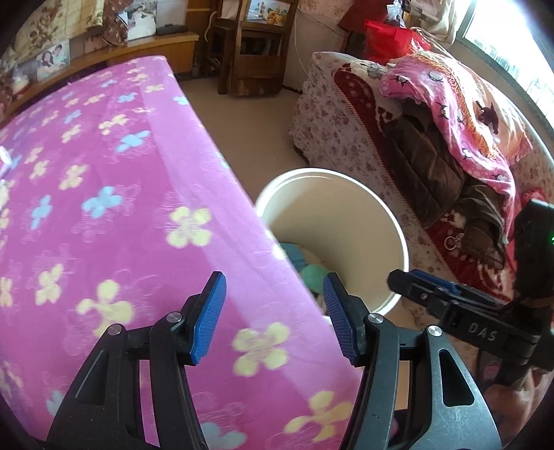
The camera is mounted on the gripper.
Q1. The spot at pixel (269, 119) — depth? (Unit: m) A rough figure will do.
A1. Approximately 1.07 m

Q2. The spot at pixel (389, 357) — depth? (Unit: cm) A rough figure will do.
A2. Approximately 5 cm

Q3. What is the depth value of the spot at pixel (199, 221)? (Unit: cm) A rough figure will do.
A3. Approximately 17 cm

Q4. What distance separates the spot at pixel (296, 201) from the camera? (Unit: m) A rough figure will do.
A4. Approximately 0.40 m

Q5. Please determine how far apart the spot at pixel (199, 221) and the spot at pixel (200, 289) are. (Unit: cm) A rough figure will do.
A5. Approximately 6 cm

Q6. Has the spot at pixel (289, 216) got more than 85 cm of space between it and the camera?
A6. No

